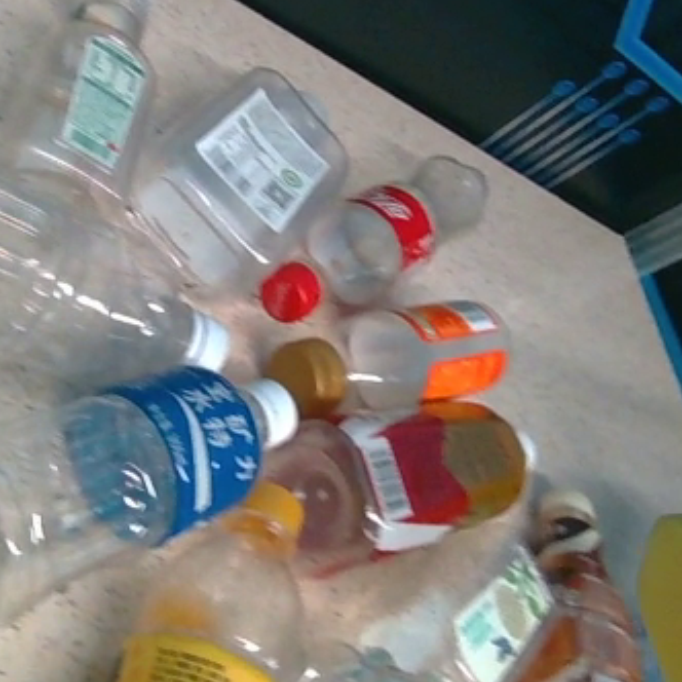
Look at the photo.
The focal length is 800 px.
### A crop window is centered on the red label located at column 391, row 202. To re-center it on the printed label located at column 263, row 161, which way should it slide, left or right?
left

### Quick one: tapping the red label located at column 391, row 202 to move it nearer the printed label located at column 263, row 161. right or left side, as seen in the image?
right

